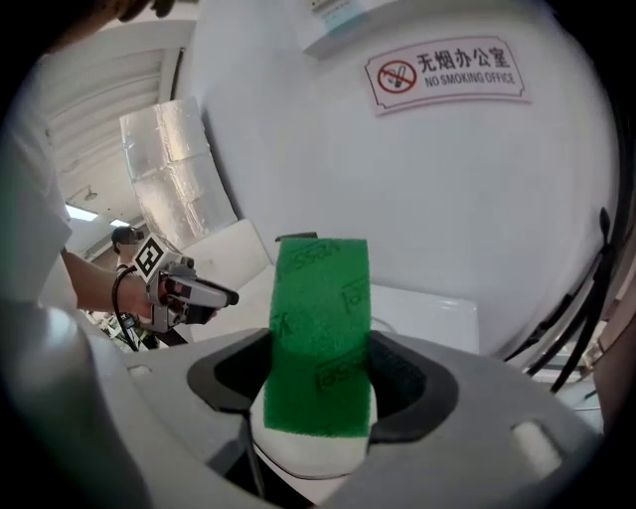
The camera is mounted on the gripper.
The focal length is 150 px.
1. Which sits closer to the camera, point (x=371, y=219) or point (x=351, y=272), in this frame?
point (x=351, y=272)
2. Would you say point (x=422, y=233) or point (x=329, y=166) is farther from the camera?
point (x=329, y=166)
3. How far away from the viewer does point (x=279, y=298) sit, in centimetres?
~10.8 cm
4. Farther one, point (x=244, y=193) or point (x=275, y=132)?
point (x=244, y=193)
